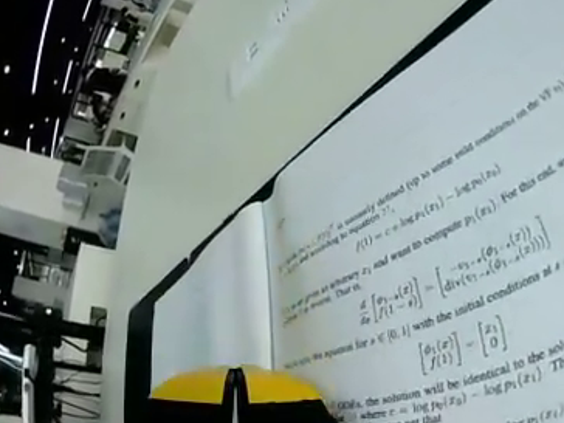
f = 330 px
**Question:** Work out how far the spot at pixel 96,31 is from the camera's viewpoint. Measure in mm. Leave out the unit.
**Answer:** 4388

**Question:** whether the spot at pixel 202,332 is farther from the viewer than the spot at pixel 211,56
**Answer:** No

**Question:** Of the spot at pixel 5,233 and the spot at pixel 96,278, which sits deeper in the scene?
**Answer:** spot at pixel 5,233

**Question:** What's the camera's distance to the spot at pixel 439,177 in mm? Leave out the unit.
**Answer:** 84

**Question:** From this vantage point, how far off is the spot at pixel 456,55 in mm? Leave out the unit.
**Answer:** 87

